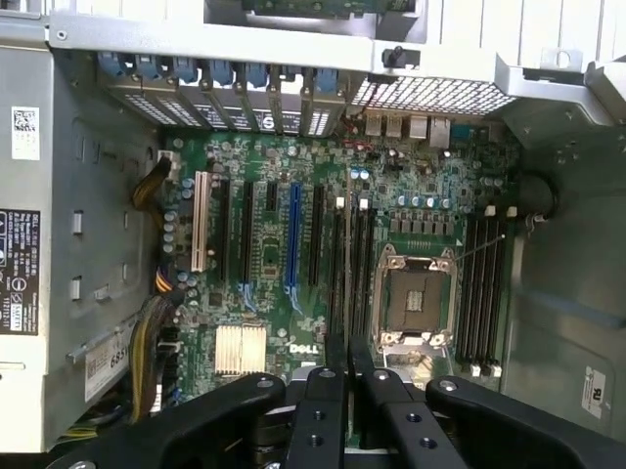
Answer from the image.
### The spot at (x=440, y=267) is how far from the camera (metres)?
About 0.354 m

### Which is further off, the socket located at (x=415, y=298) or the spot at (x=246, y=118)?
The socket located at (x=415, y=298)

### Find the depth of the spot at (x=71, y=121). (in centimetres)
About 20.7 cm

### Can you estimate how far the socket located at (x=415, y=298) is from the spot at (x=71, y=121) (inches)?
About 11.7 in

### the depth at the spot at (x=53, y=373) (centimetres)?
About 20.6 cm

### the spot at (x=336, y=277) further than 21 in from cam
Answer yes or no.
No

